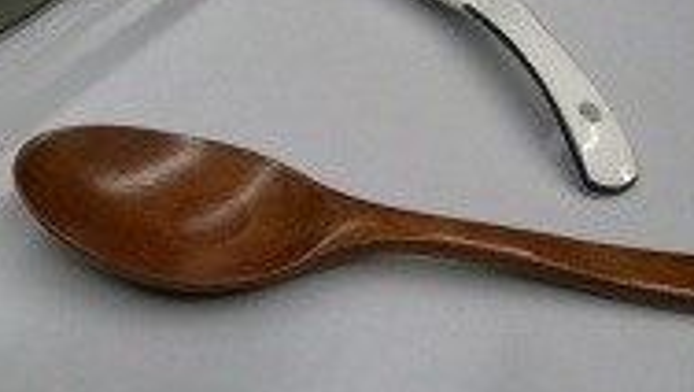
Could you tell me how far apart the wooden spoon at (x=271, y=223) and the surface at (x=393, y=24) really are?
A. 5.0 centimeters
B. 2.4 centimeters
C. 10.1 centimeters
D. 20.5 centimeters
C. 10.1 centimeters
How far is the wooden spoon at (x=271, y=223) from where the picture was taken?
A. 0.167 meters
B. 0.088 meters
A. 0.167 meters
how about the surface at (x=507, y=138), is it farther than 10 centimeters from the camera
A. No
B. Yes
B. Yes
